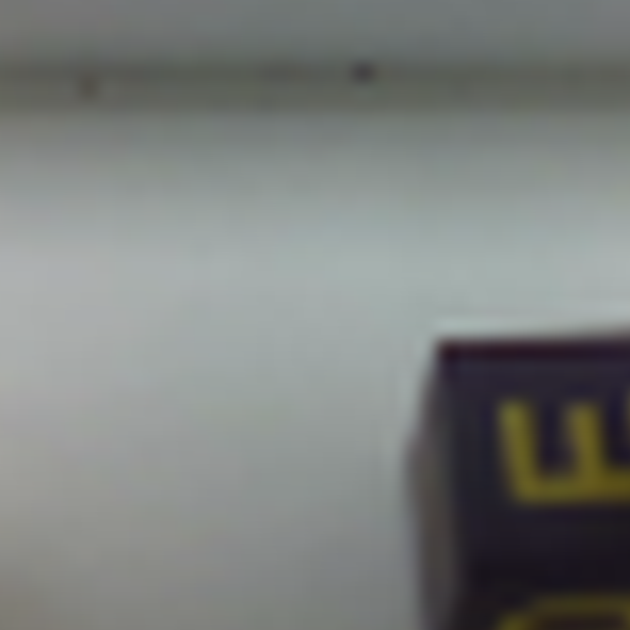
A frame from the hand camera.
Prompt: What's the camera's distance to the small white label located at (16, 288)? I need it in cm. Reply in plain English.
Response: I can't find the small white label in this picture.

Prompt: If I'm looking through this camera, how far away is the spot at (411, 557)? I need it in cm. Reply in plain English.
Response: The camera is 24.9 cm from the spot at (411, 557).

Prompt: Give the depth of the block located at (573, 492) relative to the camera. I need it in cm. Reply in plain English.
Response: The camera is 21.8 cm from the block located at (573, 492).

